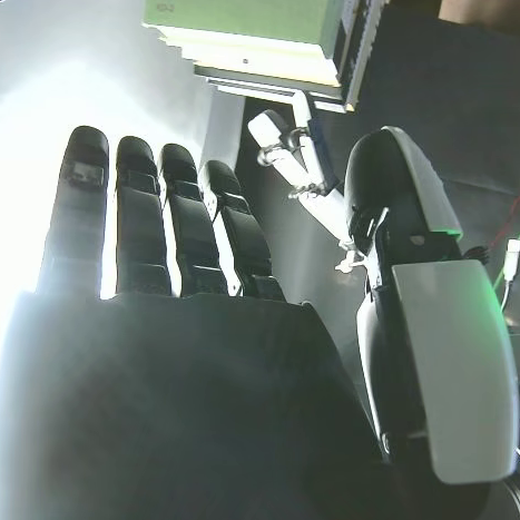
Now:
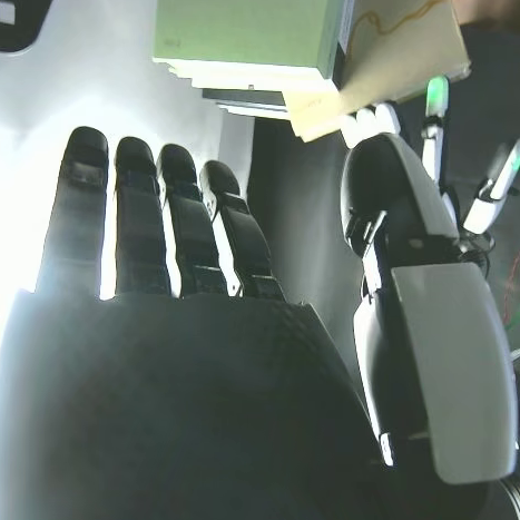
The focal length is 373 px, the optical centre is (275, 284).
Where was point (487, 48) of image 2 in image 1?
[480, 46]
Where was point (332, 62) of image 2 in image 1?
[334, 42]
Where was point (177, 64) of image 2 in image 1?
[169, 31]
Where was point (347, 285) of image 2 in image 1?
[332, 277]
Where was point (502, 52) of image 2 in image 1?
[494, 51]
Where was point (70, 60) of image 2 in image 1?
[54, 21]
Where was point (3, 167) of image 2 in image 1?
out of view
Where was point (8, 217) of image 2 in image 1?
out of view
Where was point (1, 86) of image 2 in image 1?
out of view
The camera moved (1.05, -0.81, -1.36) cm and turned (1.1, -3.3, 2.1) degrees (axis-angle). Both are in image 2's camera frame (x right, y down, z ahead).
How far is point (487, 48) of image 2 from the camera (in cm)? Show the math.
In image 1: (480, 46)
Lens distortion: too large to triangulate
Depth ~ 75.1 cm
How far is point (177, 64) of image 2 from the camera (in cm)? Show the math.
In image 1: (169, 31)
Lens distortion: too large to triangulate
Depth ~ 37.6 cm
